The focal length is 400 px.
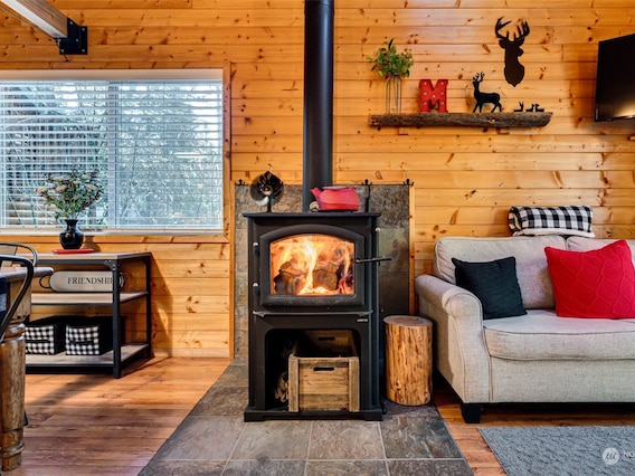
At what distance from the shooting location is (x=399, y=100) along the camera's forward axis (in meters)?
2.84

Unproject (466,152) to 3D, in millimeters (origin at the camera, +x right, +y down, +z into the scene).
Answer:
(1078, -617, 2832)

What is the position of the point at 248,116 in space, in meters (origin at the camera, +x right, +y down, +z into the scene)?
(-0.50, -0.88, 2.90)

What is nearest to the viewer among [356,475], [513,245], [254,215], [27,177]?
[356,475]

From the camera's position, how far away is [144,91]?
3005 mm

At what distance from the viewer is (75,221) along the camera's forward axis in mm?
2763

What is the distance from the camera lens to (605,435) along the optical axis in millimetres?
1786

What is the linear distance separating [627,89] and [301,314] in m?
2.62

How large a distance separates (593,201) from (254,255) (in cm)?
247

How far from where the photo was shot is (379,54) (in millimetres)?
2757

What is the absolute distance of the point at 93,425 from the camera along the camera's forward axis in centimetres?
194

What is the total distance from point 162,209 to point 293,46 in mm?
1542

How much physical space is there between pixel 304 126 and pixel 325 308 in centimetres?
111

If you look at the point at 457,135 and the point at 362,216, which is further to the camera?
the point at 457,135

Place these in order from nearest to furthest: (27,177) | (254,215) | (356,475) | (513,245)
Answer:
(356,475) < (254,215) < (513,245) < (27,177)

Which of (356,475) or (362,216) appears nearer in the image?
(356,475)

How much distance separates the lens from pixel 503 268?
2283mm

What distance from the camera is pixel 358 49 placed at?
2.85 metres

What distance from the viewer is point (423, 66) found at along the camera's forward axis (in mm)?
2841

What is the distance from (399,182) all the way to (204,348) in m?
1.87

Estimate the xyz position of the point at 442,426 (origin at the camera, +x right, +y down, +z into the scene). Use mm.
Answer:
(598, 902, 1884)

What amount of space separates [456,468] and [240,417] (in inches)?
40.7

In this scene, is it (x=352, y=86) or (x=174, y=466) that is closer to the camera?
(x=174, y=466)
